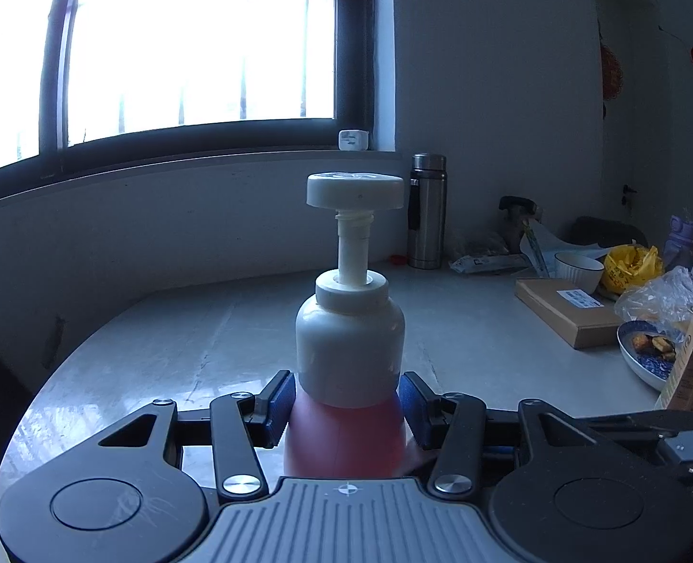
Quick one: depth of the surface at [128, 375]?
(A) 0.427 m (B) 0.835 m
A

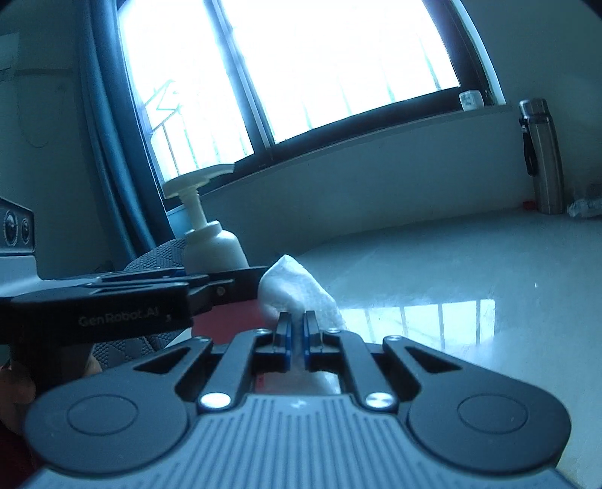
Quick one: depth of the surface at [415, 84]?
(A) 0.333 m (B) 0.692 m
B

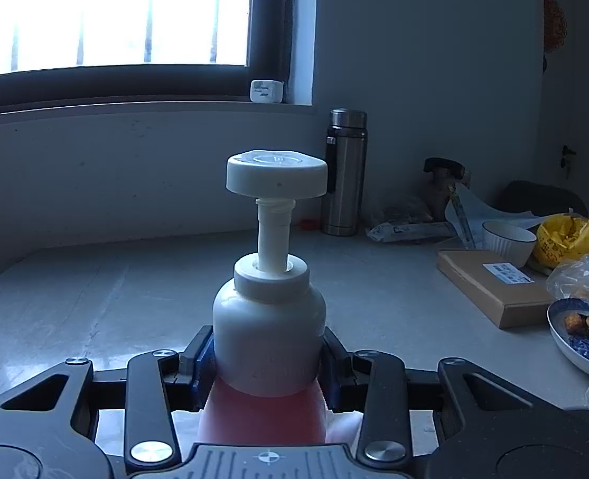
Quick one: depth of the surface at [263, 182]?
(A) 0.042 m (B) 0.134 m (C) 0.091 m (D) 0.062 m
C

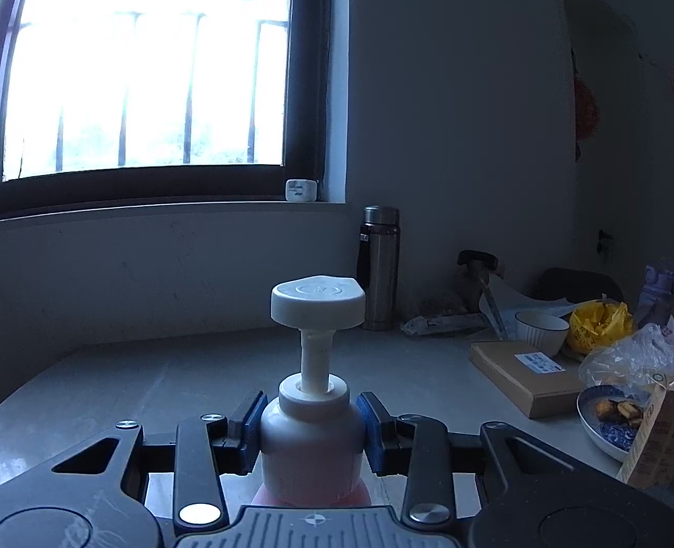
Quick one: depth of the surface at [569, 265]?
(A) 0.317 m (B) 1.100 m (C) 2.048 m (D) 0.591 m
B

